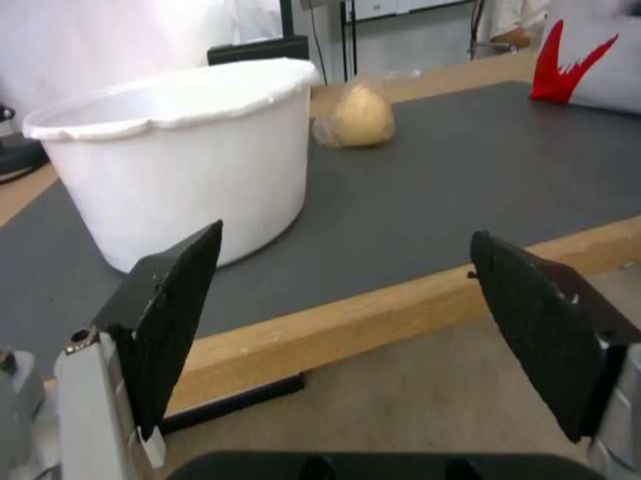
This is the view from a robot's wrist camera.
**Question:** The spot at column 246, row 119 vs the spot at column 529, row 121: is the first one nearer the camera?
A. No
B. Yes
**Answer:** B

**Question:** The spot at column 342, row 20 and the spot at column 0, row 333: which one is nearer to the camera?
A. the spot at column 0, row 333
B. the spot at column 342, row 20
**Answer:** A

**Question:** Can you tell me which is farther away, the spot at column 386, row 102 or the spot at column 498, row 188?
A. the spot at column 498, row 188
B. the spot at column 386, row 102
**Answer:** B

